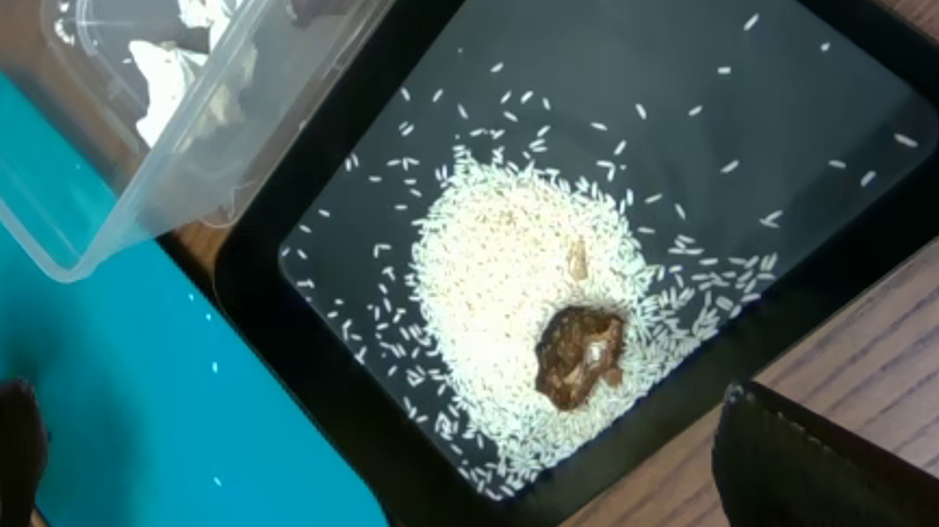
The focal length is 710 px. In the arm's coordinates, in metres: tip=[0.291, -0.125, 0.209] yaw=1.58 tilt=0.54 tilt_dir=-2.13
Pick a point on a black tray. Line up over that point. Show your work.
Black tray: at (846, 57)
Going straight down, the gripper lands at: (621, 176)
Offset right in the image ≈ 0.073 m
Offset up in the image ≈ 0.048 m
Image right, in the arm's axes = (cos(yaw), sin(yaw)) = (cos(1.58), sin(1.58)) = (-0.009, 1.000)
Image up, in the arm's axes = (-sin(yaw), cos(yaw)) = (-1.000, -0.009)
Move = offset right × image right + offset up × image up = 0.073 × (-0.009, 1.000) + 0.048 × (-1.000, -0.009) = (-0.049, 0.073) m
Target = tip + move = (0.291, -0.125) + (-0.049, 0.073) = (0.242, -0.052) m
Distance to move = √((-0.049)² + 0.073²) = 0.088 m
Already lined up (within 0.02 m)? 0.088 ≥ 0.02, so no
